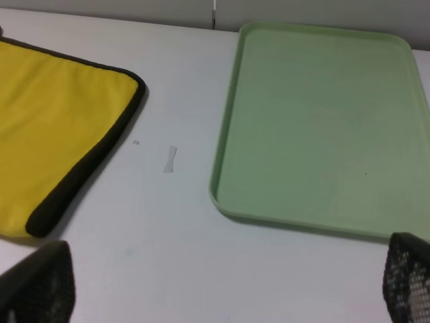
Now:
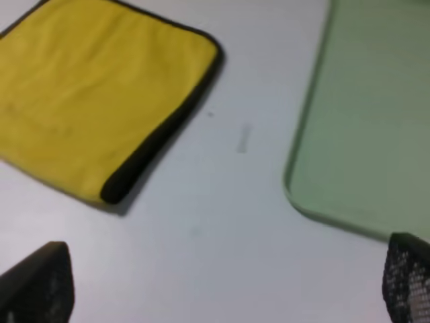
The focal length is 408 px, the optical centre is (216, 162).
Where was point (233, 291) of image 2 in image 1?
[170, 303]
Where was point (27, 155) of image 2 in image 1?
out of view
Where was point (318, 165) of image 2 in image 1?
[241, 175]
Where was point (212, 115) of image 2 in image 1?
[138, 143]
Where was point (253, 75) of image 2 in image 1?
[175, 104]
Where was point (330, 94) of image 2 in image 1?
[247, 114]
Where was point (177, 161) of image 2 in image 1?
[106, 189]
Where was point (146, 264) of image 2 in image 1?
[79, 290]
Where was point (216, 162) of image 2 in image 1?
[145, 184]
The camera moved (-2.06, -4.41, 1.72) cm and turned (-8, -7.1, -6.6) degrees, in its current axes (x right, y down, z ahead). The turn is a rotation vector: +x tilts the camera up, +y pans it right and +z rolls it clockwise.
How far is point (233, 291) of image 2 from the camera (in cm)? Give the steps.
Same point in image 1: (170, 303)
Lens distortion: small
Without the rotation = (170, 303) rotated by (8, 7.1, 6.6) degrees = (209, 238)
Shift in y = 238 - 291 = -53 px
Pixels from centre = 238 - 162 = 76 px
Depth = (focal length * move down - pixels from centre * move ahead) / shift = (408 * (-4.41) - 76 * 1.72) / (-53) = (-1799.28 - 130.72) / (-53) = -1930 / (-53) = 36.4 cm
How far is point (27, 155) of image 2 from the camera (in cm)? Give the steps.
Same point in image 1: out of view, so can't triangulate
Estimated depth ~ 42.2 cm
